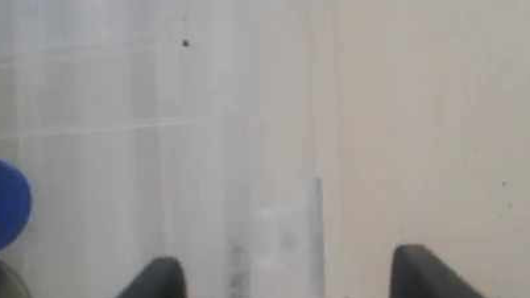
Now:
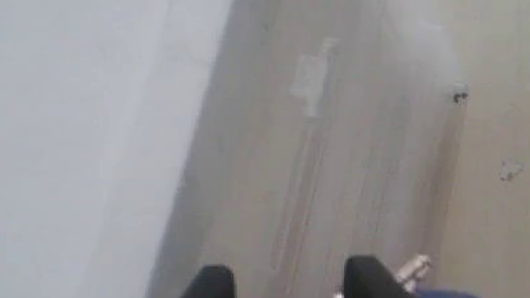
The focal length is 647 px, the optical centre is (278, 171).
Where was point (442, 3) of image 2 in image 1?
out of view
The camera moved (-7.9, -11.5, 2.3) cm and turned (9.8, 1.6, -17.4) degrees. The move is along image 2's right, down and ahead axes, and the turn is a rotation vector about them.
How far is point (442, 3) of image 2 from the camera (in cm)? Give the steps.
Match in image 1: out of view, so can't triangulate
Depth: about 40.5 cm
